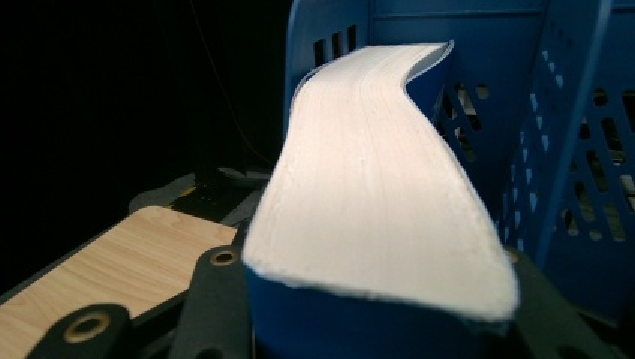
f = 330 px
Along the camera's viewing axis, pixel 614,189 is 6.8 in out.
The camera's distance to pixel 114,241 is greater than its distance to pixel 456,48 by 10.5 in.
When pixel 560,148 and pixel 86,295 are compared by camera distance, the farther is pixel 86,295.
In this image, the depth of pixel 485,108 is roughly 7.2 in.
From the look of it, pixel 566,272 is 8.0 in from the camera.
The Euclidean distance from pixel 485,108 to pixel 566,272 measures 4.7 in.
